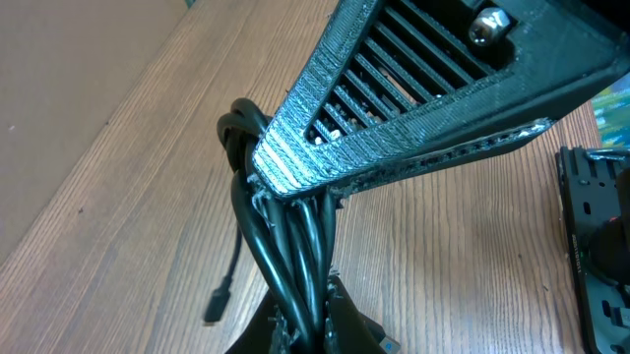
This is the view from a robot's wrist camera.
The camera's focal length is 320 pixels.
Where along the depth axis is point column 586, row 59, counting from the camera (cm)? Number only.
6.1
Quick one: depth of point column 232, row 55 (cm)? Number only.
64.9
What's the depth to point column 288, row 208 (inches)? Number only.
3.4
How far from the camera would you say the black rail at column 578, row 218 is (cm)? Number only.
36.0
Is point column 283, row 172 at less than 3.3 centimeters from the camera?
nope
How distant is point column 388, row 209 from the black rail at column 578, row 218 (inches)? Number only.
8.4
